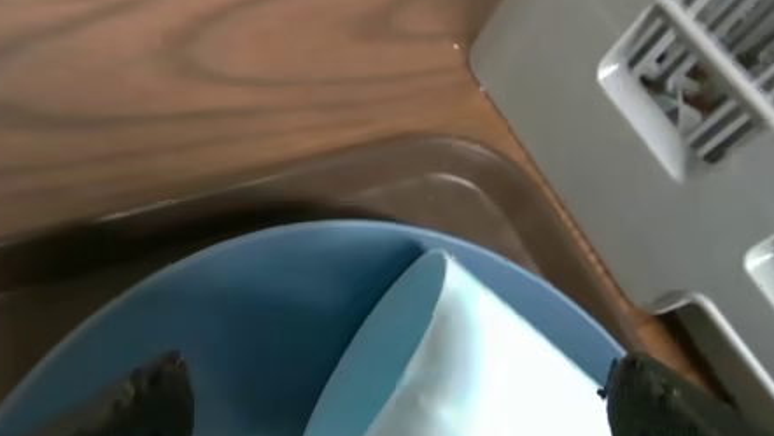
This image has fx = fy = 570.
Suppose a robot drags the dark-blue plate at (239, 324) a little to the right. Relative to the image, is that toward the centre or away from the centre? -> toward the centre
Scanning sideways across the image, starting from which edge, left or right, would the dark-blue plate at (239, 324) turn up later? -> right
